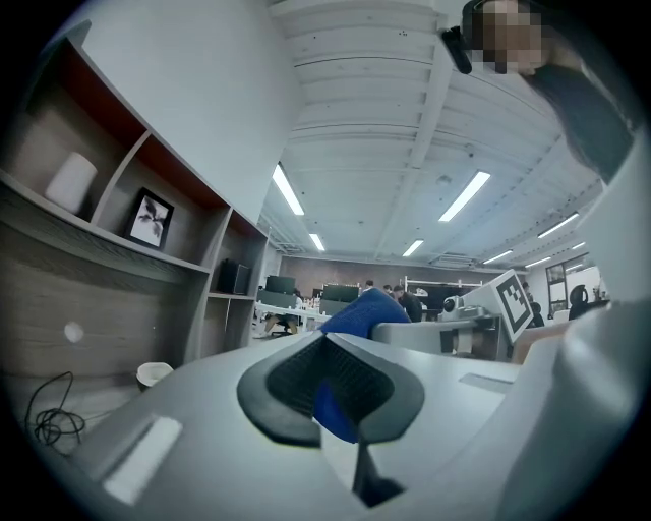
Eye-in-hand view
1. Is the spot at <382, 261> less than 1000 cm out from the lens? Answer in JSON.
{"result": true}
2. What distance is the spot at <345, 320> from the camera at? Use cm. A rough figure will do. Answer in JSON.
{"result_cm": 15}
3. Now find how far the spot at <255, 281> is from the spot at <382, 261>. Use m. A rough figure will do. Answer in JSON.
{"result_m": 5.00}
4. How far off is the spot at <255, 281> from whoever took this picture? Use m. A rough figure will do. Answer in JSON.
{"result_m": 0.62}
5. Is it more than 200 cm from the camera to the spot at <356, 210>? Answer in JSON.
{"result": true}
